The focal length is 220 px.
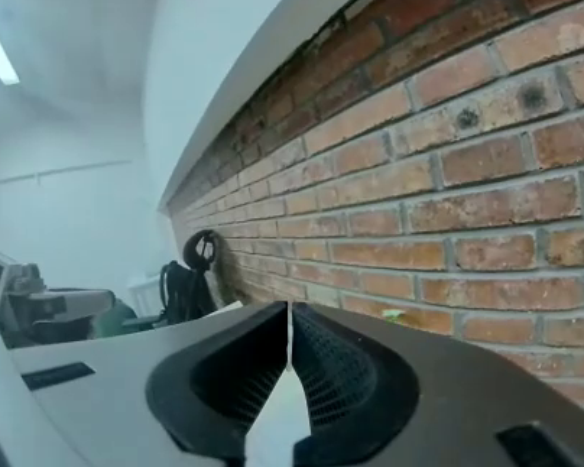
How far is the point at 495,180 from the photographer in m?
0.21

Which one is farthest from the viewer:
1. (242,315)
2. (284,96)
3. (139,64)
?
(139,64)

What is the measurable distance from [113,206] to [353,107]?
310.4cm

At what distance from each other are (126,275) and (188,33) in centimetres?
291.8

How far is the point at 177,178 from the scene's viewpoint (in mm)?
1193

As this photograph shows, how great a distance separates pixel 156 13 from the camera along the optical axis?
0.90m

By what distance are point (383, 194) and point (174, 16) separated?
1.09 metres

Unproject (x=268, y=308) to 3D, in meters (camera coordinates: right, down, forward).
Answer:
(-0.012, 0.037, 0.107)

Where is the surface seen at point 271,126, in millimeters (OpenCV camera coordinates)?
(-56, -275, 519)

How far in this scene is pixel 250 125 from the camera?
0.59 meters

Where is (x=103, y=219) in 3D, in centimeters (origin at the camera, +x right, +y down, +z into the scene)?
(-235.9, -9.0, 226.4)

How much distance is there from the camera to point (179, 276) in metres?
1.52

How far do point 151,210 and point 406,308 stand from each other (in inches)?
121.11

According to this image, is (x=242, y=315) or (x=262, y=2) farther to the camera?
(x=262, y=2)

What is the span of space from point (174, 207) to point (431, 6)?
7.932 feet

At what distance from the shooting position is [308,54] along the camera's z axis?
35.2cm

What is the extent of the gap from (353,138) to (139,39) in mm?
2686

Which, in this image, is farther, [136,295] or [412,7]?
[136,295]

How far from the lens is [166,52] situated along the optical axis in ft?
2.46

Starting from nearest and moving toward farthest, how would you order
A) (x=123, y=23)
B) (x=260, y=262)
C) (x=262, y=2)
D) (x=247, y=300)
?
1. (x=262, y=2)
2. (x=260, y=262)
3. (x=247, y=300)
4. (x=123, y=23)

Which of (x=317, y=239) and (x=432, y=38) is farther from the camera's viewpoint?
(x=317, y=239)

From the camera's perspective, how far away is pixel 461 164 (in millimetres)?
232

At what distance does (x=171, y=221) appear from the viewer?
265.2cm
